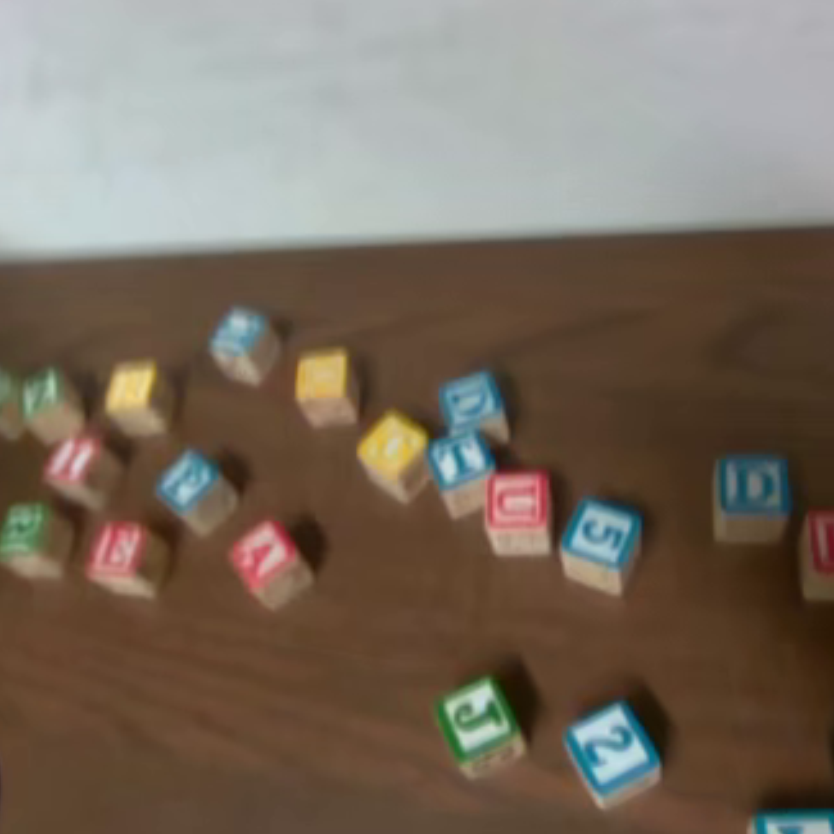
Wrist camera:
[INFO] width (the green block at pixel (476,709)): 3.0 cm.
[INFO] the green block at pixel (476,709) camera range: 36.4 cm.
